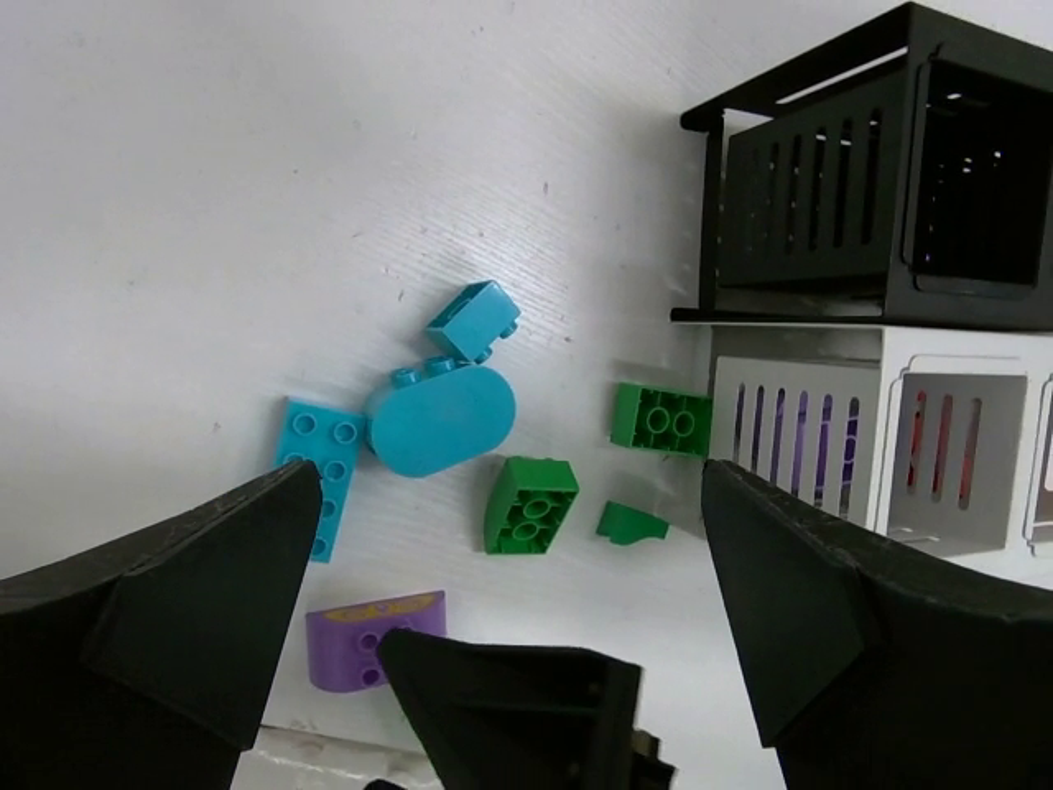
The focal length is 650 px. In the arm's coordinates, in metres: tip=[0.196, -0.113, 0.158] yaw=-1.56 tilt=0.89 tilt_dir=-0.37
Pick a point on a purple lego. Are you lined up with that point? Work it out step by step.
Purple lego: pixel (346, 634)
Where the gripper would land, going straight down: (393, 423)
Gap right in the image ≈ -0.019 m
Gap up in the image ≈ -0.092 m
Image right, in the arm's axes = (cos(yaw), sin(yaw)) = (cos(-1.56), sin(-1.56)) = (0.011, -1.000)
Image up, in the arm's axes = (-sin(yaw), cos(yaw)) = (1.000, 0.011)
Move = gap right × image right + gap up × image up = -0.019 × (0.011, -1.000) + (-0.092) × (1.000, 0.011) = (-0.092, 0.018) m
New position = tip + move = (0.196, -0.113) + (-0.092, 0.018) = (0.104, -0.095) m
Distance to move = √((-0.092)² + 0.018²) = 0.094 m
Lined up (within 0.02 m)? 0.094 ≥ 0.02, so no
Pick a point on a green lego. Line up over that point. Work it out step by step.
Green lego: pixel (535, 489)
Where the gripper would land, going straight down: (393, 423)
Gap right in the image ≈ 0.062 m
Gap up in the image ≈ -0.033 m
Image right, in the arm's axes = (cos(yaw), sin(yaw)) = (cos(-1.56), sin(-1.56)) = (0.011, -1.000)
Image up, in the arm's axes = (-sin(yaw), cos(yaw)) = (1.000, 0.011)
Move = gap right × image right + gap up × image up = 0.062 × (0.011, -1.000) + (-0.033) × (1.000, 0.011) = (-0.032, -0.062) m
New position = tip + move = (0.196, -0.113) + (-0.032, -0.062) = (0.164, -0.175) m
Distance to move = √((-0.032)² + (-0.062)²) = 0.070 m
Lined up already (within 0.02 m)? 0.070 ≥ 0.02, so no
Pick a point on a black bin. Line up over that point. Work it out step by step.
Black bin: pixel (890, 180)
Where the gripper would land, going straight down: (393, 423)
Gap right in the image ≈ 0.158 m
Gap up in the image ≈ 0.087 m
Image right, in the arm's axes = (cos(yaw), sin(yaw)) = (cos(-1.56), sin(-1.56)) = (0.011, -1.000)
Image up, in the arm's axes = (-sin(yaw), cos(yaw)) = (1.000, 0.011)
Move = gap right × image right + gap up × image up = 0.158 × (0.011, -1.000) + 0.087 × (1.000, 0.011) = (0.089, -0.157) m
New position = tip + move = (0.196, -0.113) + (0.089, -0.157) = (0.285, -0.270) m
Distance to move = √(0.089² + (-0.157)²) = 0.180 m
Lined up already (within 0.02 m)? 0.180 ≥ 0.02, so no
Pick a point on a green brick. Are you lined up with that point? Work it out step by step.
Green brick: pixel (627, 525)
Where the gripper would land, going straight down: (393, 423)
Gap right in the image ≈ 0.122 m
Gap up in the image ≈ -0.061 m
Image right, in the arm's axes = (cos(yaw), sin(yaw)) = (cos(-1.56), sin(-1.56)) = (0.011, -1.000)
Image up, in the arm's axes = (-sin(yaw), cos(yaw)) = (1.000, 0.011)
Move = gap right × image right + gap up × image up = 0.122 × (0.011, -1.000) + (-0.061) × (1.000, 0.011) = (-0.060, -0.123) m
New position = tip + move = (0.196, -0.113) + (-0.060, -0.123) = (0.136, -0.236) m
Distance to move = √((-0.060)² + (-0.123)²) = 0.137 m
Lined up (within 0.02 m)? 0.137 ≥ 0.02, so no
